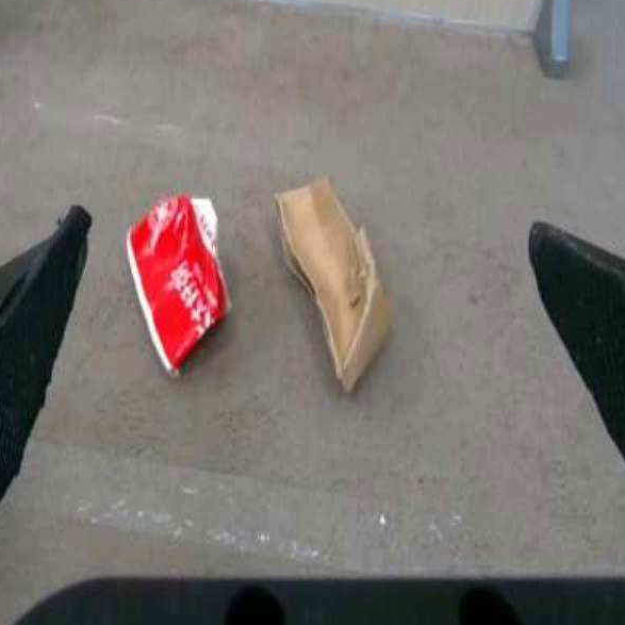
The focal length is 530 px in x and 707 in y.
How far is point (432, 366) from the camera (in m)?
0.51
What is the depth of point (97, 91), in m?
0.81
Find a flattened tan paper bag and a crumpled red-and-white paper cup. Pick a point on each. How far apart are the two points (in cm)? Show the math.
Flattened tan paper bag: pixel (340, 284), depth ~ 52.2 cm
Crumpled red-and-white paper cup: pixel (178, 280), depth ~ 51.5 cm
Difference across the image ~ 16.0 cm
Depth difference = 52.2 - 51.5 = 0.7 cm
Distance = sqrt(difference across the image**2 + depth difference**2) = sqrt(16.0**2 + 0.7**2) = 16.0 cm
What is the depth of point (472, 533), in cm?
41.0
